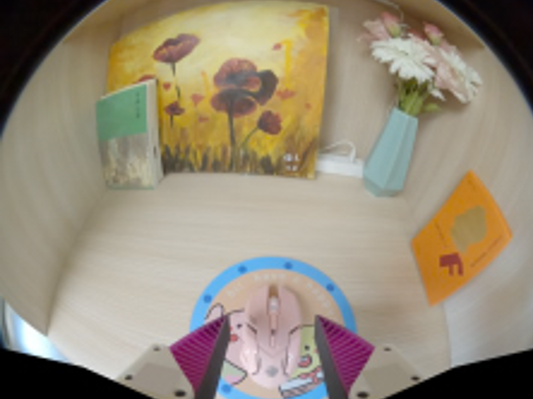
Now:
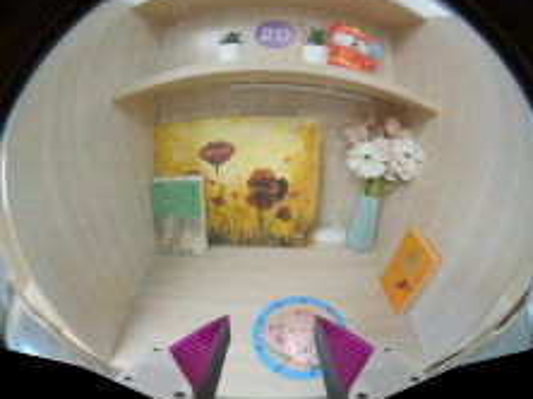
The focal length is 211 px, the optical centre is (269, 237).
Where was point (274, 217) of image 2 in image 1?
[255, 128]
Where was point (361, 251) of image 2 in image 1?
[386, 194]
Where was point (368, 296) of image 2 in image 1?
[394, 269]
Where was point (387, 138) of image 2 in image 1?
[429, 43]
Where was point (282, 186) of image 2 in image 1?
[267, 81]
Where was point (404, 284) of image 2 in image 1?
[452, 261]
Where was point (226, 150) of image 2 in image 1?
[187, 42]
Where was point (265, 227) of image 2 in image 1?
[240, 142]
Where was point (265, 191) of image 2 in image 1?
[240, 88]
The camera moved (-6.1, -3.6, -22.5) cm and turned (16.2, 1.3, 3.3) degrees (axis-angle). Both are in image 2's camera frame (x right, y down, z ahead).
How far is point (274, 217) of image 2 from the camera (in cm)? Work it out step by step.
Same point in image 1: (255, 128)
Lens distortion: too large to triangulate
Depth ≈ 62.8 cm
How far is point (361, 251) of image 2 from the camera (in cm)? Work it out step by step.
Same point in image 1: (386, 194)
Lens distortion: too large to triangulate
Depth ≈ 65.2 cm
